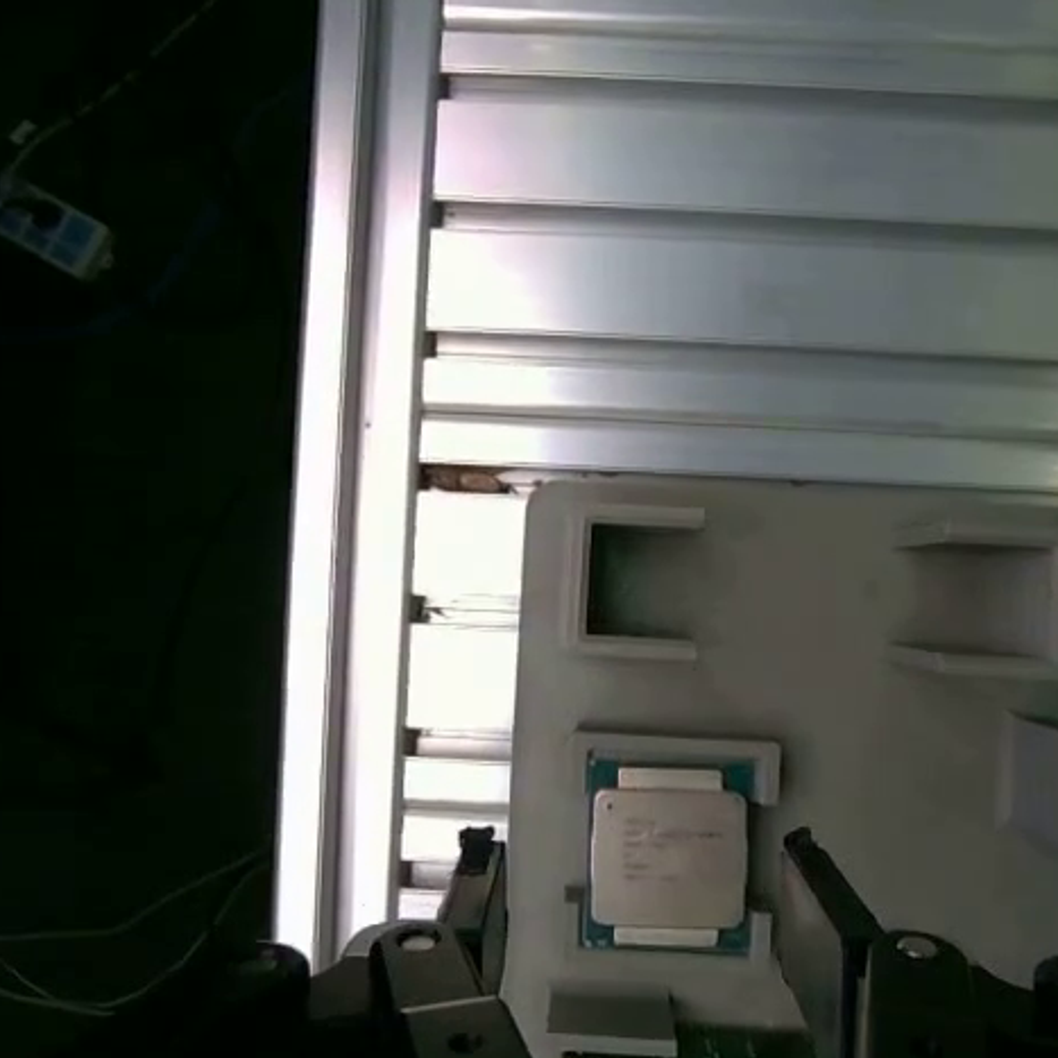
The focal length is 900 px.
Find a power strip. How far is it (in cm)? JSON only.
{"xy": [75, 243], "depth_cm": 108.5}
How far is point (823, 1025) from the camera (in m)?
0.119
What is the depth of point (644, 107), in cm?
27.0
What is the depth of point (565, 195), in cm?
27.0
